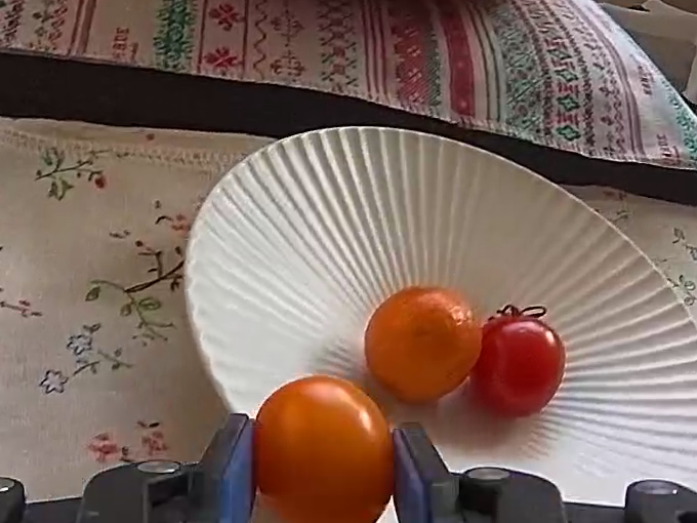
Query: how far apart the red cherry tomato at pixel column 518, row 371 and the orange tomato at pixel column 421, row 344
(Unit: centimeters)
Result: approximately 4.1 cm
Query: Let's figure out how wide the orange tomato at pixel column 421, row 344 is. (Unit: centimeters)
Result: approximately 4.1 cm
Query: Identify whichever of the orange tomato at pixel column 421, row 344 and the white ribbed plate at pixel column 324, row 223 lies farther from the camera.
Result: the white ribbed plate
